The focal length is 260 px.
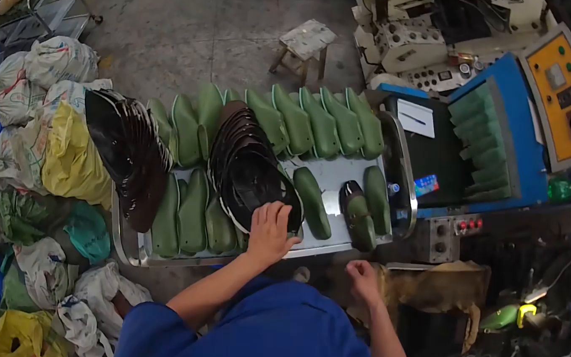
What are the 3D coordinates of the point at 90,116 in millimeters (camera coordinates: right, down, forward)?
(-511, -169, 523)

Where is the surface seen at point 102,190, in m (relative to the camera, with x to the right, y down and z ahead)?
(-1.065, 0.063, 1.229)

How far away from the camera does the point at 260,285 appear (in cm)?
59.6

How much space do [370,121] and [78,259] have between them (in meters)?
1.75

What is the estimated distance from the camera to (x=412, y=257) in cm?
108.9

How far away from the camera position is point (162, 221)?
0.66 m

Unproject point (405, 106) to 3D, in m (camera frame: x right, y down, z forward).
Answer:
(0.572, -0.339, 1.097)

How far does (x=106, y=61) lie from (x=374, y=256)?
98.63 inches

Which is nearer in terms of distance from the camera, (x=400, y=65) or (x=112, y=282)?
(x=112, y=282)

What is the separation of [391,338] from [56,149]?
1426mm

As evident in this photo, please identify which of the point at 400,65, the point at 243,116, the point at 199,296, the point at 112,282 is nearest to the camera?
the point at 199,296

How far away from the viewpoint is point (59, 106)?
87.8cm

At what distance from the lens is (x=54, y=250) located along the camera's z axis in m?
1.13

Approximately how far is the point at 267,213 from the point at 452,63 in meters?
1.40

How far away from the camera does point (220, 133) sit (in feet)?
2.08

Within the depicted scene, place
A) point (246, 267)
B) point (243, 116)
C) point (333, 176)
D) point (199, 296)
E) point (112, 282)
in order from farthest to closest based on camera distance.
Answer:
1. point (112, 282)
2. point (333, 176)
3. point (243, 116)
4. point (246, 267)
5. point (199, 296)

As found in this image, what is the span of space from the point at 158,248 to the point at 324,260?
1269 millimetres

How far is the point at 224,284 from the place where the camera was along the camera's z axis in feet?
1.76

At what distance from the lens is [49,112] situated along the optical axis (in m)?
1.12

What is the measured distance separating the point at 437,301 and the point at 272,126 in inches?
37.01

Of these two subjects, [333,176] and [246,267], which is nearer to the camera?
[246,267]

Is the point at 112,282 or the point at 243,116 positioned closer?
the point at 243,116

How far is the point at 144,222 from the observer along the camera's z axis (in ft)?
2.06
